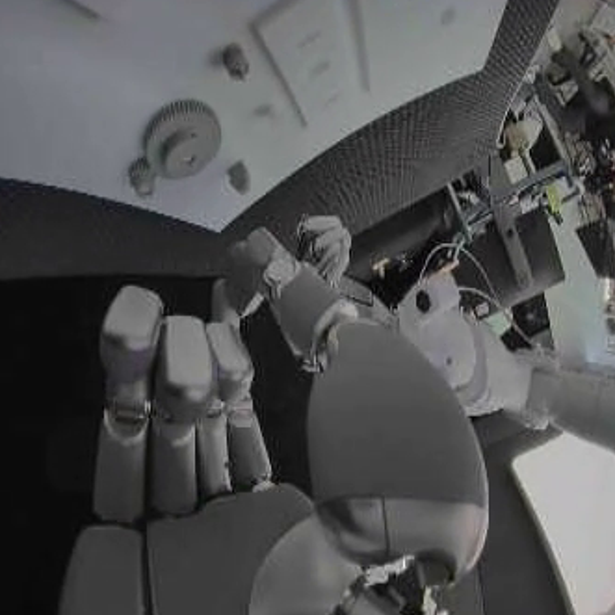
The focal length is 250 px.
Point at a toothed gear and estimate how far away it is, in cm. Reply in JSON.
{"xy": [183, 138], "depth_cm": 14.7}
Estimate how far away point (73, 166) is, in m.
0.130
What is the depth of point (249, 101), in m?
0.160
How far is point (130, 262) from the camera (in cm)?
29.8
